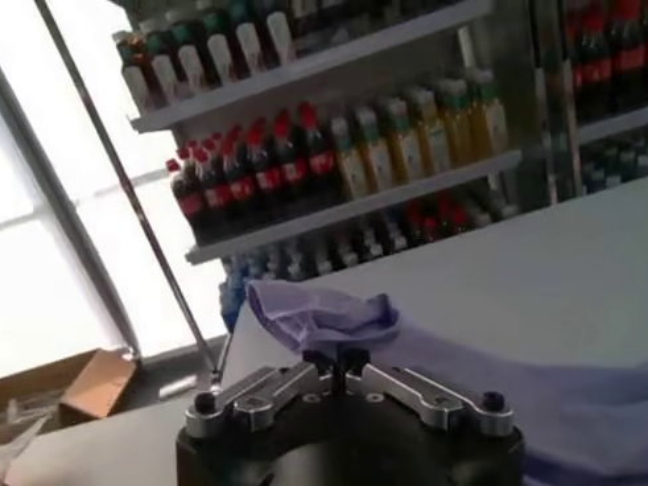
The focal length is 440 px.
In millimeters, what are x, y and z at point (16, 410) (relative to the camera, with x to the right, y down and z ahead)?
(-1367, 740, 1853)

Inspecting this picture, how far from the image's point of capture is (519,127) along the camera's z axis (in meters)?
1.06

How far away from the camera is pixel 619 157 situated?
1.18 meters

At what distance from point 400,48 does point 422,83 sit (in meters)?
0.19

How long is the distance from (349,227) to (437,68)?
537 mm

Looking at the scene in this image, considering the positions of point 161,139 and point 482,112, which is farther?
point 161,139

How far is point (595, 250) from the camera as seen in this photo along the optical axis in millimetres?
481

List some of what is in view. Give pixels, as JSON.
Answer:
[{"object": "pinched fabric", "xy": [327, 317]}]

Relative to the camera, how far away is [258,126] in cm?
119.5

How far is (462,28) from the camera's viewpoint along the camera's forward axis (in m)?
1.28

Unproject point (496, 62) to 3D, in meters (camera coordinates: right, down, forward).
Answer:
(0.425, -0.443, 1.091)

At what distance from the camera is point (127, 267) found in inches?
71.77

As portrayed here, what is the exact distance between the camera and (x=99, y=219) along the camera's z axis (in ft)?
5.71

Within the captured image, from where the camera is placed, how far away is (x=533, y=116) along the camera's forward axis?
1.00m

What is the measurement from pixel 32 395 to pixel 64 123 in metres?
1.24

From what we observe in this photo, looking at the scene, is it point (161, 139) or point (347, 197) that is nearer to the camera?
point (347, 197)

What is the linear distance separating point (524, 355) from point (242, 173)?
0.84 m

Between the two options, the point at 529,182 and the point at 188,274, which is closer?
the point at 529,182
